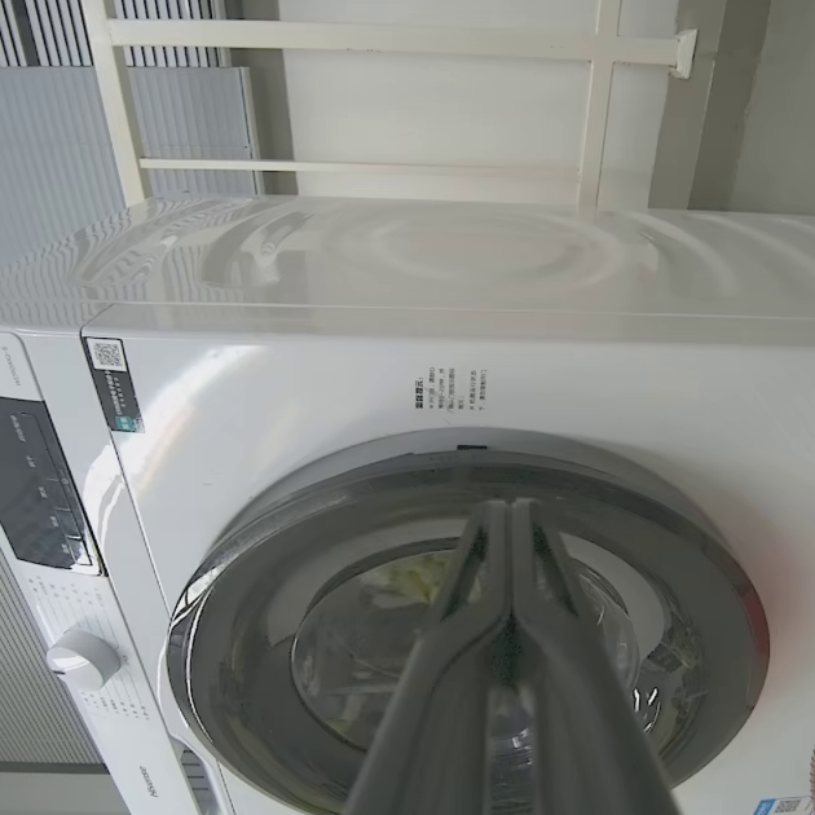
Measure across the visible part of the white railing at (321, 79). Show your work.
True size ≈ 75.7 cm
Endpoints: (98, 79), (611, 79)
Apparent size = 611 − 98 = 513 px
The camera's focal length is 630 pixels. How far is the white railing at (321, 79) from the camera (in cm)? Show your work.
Distance = focal length × true size / apparent size = 630 × 75.7 / 513 = 93.0 cm
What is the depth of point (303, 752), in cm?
54.7
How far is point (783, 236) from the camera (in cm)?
60.6
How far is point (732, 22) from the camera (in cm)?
88.7
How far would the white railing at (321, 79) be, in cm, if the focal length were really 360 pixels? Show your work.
Distance = focal length × true size / apparent size = 360 × 75.7 / 513 = 53.1 cm
